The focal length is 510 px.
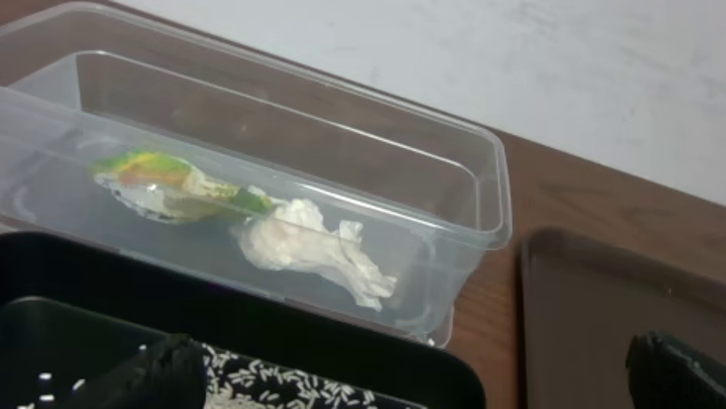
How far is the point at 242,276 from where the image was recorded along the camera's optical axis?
1.075 feet

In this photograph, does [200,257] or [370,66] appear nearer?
[200,257]

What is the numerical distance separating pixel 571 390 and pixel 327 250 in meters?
0.185

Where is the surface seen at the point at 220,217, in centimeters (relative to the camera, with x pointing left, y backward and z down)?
(8.3, -31.3, 0.7)

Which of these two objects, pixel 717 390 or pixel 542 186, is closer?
pixel 717 390

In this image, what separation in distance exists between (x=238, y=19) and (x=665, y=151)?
54.4 centimetres

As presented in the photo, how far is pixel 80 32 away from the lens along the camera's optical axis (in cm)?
36.4

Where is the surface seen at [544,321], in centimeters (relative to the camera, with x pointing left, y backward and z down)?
(-13.5, -37.2, 8.7)

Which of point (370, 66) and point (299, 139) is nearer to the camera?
point (299, 139)

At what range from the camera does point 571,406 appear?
32.0 centimetres

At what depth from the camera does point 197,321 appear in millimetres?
293

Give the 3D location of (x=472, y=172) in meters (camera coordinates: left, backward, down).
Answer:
(-0.083, -0.380, -0.025)

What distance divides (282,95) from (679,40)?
17.52 inches

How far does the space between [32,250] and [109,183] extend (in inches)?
1.97

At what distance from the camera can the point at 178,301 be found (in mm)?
289

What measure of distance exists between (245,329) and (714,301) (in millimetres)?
410

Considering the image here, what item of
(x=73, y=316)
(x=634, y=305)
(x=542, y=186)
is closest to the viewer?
(x=73, y=316)

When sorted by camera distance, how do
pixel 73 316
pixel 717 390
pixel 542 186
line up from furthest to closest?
1. pixel 542 186
2. pixel 73 316
3. pixel 717 390

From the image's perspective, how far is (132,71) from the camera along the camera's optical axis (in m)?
0.391

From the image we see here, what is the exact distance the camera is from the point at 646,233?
0.517 meters

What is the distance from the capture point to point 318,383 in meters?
0.295

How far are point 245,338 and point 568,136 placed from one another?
0.475 metres

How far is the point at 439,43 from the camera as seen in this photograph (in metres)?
0.577
